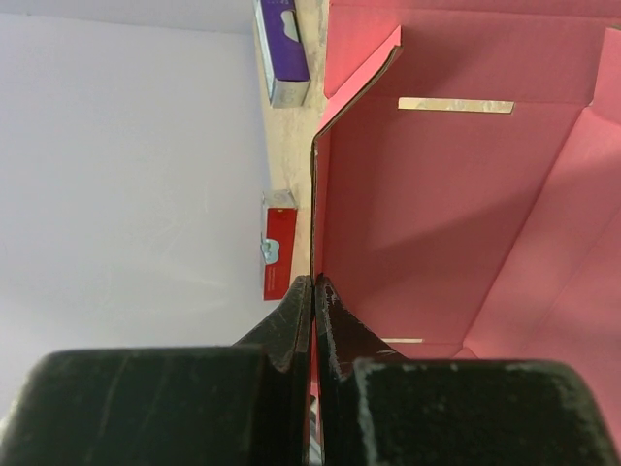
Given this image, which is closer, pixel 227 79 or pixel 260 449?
pixel 260 449

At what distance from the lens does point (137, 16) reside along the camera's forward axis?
27.42 inches

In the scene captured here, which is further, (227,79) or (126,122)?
(227,79)

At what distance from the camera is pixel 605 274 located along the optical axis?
0.128m

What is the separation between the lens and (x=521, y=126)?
0.120m

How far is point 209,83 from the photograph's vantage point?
73.0 cm

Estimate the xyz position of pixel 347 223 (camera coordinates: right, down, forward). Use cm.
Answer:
(1.1, -0.5, 13.8)

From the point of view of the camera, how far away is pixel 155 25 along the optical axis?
722 millimetres

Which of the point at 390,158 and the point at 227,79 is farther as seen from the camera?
the point at 227,79

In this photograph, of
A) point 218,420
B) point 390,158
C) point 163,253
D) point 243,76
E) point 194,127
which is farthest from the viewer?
point 243,76

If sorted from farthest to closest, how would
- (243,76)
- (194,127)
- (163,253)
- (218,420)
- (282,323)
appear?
(243,76)
(194,127)
(163,253)
(282,323)
(218,420)

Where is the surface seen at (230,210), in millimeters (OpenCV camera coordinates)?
(-159, -52, 694)

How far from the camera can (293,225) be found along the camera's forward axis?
0.544 meters

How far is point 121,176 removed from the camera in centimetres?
65.4

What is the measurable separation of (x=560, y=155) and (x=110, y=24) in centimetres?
82.7

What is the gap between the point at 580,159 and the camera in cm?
12.5

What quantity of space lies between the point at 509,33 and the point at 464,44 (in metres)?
0.013

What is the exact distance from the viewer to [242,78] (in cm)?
75.1

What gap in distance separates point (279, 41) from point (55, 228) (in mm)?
471

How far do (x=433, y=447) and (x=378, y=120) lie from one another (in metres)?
0.101

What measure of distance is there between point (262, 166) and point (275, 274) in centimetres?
23.6

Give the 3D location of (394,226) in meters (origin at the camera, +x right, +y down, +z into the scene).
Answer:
(0.028, -0.004, 0.141)

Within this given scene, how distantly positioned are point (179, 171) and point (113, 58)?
0.801 feet
